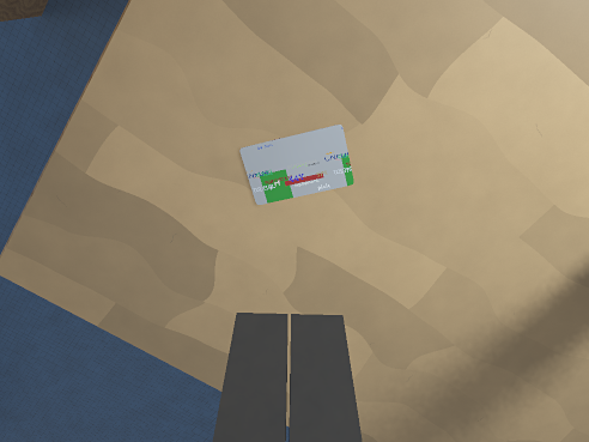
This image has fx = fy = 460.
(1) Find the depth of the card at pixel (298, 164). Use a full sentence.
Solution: The card at pixel (298, 164) lies at roughly 37.9 centimeters from the camera.
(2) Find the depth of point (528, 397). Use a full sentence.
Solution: Point (528, 397) lies at roughly 50.3 centimeters from the camera.
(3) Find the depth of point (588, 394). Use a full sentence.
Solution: Point (588, 394) lies at roughly 50.0 centimeters from the camera.
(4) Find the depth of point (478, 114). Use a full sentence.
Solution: Point (478, 114) lies at roughly 36.0 centimeters from the camera.
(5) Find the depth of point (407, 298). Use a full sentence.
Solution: Point (407, 298) lies at roughly 44.4 centimeters from the camera.
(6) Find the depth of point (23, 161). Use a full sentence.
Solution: Point (23, 161) lies at roughly 114.5 centimeters from the camera.
